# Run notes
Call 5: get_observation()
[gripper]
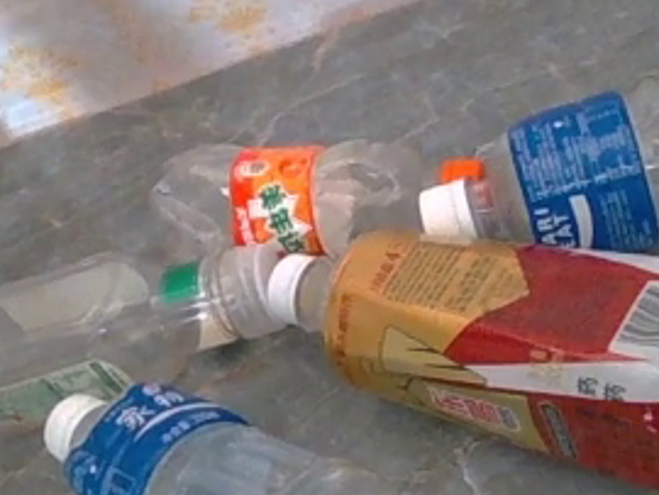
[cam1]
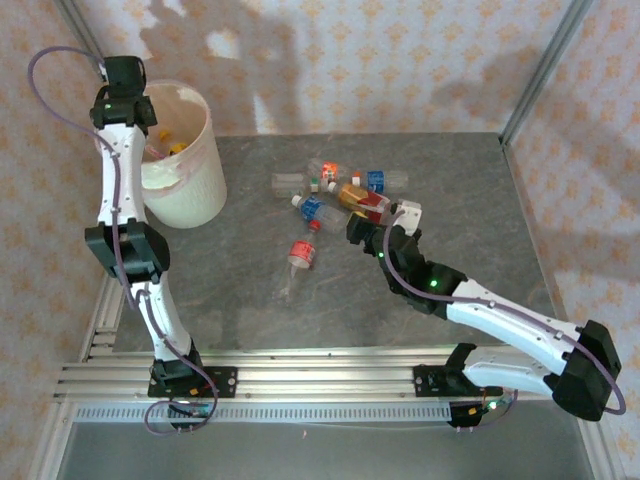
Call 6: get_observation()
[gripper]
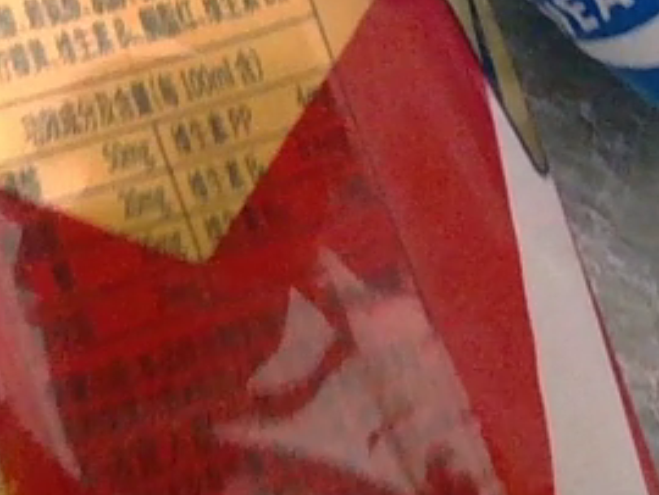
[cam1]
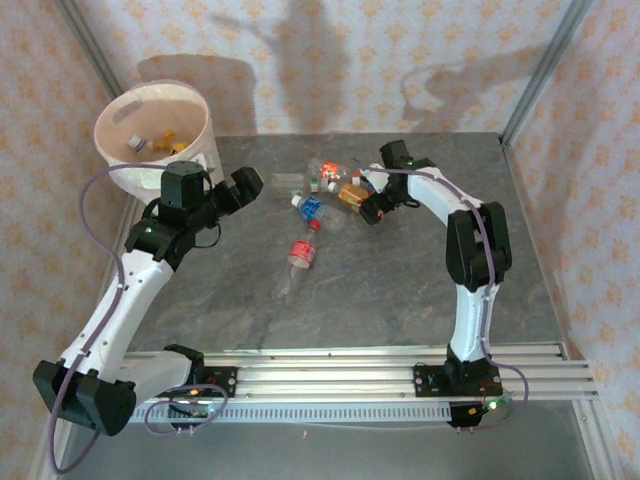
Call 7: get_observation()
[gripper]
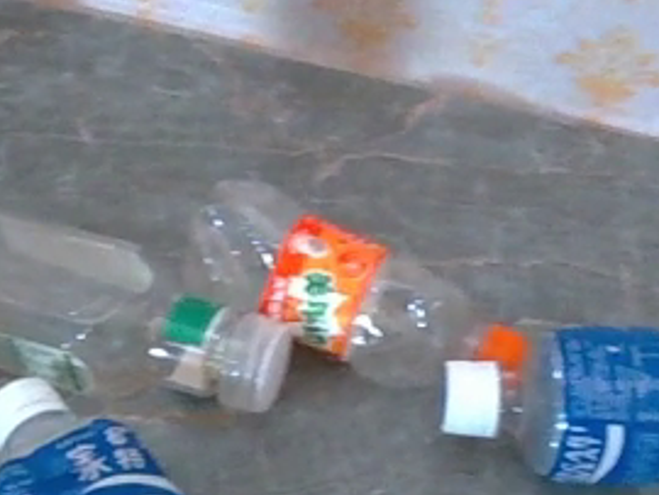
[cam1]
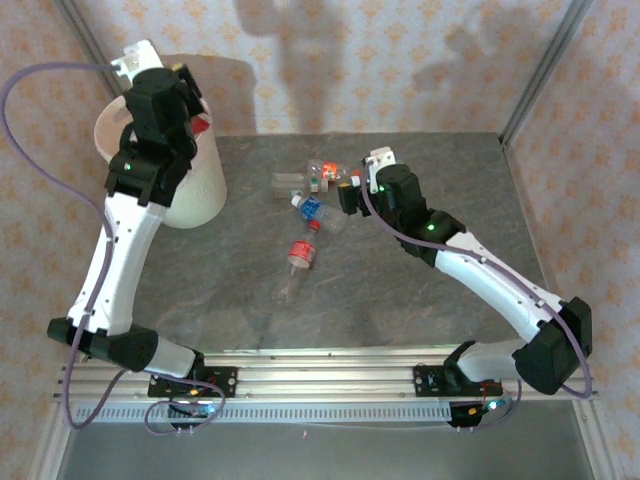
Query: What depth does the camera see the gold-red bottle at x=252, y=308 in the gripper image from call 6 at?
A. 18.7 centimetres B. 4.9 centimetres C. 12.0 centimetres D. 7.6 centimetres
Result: D
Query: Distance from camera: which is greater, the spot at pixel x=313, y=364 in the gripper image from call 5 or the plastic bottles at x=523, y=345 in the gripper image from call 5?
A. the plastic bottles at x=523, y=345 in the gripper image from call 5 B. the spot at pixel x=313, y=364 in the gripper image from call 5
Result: B
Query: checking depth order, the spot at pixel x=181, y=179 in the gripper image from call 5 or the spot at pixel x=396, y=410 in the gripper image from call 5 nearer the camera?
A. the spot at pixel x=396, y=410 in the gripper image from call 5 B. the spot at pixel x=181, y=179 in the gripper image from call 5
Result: A
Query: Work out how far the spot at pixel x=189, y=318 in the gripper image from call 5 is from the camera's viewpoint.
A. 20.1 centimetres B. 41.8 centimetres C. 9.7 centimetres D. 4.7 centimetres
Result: B
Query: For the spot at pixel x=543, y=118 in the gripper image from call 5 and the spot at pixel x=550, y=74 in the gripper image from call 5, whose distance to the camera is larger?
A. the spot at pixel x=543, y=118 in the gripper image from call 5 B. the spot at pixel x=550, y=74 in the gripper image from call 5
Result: B
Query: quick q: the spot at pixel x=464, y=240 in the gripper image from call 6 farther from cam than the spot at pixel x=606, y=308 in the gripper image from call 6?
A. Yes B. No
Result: B
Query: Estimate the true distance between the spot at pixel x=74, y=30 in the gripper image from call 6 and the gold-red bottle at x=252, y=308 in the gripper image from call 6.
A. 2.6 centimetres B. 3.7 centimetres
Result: A
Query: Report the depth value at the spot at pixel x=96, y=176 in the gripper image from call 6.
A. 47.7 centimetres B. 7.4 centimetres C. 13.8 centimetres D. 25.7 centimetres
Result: B
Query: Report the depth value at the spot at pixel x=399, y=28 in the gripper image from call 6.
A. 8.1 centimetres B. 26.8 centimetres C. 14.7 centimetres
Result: A
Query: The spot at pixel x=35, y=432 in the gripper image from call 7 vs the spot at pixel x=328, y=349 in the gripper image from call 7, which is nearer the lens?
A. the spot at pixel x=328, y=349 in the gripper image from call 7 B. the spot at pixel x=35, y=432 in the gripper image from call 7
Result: B
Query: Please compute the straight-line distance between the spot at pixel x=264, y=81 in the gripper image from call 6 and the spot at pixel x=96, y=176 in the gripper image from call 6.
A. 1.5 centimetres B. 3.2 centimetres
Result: A
